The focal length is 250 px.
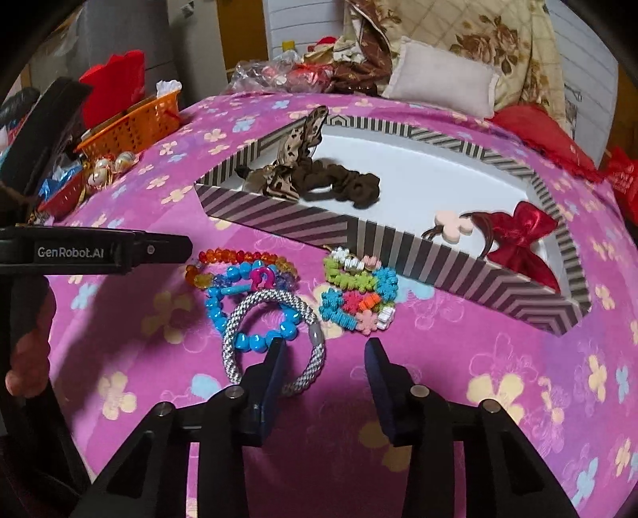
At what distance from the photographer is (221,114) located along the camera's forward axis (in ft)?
1.622

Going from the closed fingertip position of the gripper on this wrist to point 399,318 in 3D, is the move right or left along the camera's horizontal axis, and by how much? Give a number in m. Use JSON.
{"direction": "right", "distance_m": 0.045}

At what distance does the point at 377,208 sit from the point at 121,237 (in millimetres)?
187

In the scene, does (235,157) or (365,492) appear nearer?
(365,492)

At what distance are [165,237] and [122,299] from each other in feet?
0.293

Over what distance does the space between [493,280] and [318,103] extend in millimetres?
587

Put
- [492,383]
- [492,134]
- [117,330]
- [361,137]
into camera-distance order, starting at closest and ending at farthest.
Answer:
[492,383] < [117,330] < [361,137] < [492,134]

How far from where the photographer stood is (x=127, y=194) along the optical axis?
28.4 cm

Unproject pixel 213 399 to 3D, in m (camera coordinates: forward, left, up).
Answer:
(0.070, 0.036, -0.039)

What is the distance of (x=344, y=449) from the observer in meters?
0.097

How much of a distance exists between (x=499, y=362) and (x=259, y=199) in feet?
0.624

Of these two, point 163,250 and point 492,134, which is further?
point 492,134

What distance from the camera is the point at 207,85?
1114 millimetres

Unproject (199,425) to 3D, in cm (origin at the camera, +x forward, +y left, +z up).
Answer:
(6.4, 4.0, -4.7)

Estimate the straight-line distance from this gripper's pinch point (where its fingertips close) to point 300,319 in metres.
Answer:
0.022

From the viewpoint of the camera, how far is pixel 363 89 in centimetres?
69.0

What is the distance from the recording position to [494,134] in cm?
39.3

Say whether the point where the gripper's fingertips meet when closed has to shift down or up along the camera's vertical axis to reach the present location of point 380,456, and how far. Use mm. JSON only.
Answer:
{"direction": "down", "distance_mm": 46}

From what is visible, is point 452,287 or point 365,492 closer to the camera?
point 365,492

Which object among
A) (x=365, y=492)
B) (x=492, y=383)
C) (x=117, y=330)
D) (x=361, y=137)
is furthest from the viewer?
(x=361, y=137)

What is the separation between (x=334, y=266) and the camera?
0.153 metres

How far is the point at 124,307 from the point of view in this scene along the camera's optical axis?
15.3 centimetres

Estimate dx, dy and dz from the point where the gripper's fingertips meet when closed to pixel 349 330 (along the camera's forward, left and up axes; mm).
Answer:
(7, -15, 10)

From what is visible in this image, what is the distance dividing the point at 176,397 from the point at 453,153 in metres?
0.374

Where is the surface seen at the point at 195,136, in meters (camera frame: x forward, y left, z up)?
(0.384, 0.253, 0.295)

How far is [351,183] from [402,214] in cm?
5.1

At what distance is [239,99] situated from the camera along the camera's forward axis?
65.1 cm
